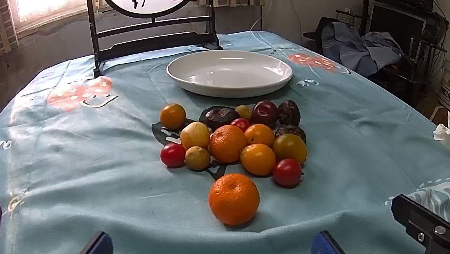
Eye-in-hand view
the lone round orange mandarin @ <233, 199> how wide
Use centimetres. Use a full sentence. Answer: The lone round orange mandarin @ <233, 199> has a width of 4.6 centimetres.
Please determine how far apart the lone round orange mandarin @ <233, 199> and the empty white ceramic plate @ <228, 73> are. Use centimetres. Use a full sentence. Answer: Measured point to point, the lone round orange mandarin @ <233, 199> and the empty white ceramic plate @ <228, 73> are 38.8 centimetres apart.
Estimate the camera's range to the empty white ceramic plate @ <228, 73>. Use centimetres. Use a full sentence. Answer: In camera coordinates, the empty white ceramic plate @ <228, 73> has a depth of 52.0 centimetres.
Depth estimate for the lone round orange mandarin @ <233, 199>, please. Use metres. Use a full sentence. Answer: The distance between the lens and the lone round orange mandarin @ <233, 199> is 0.206 metres.
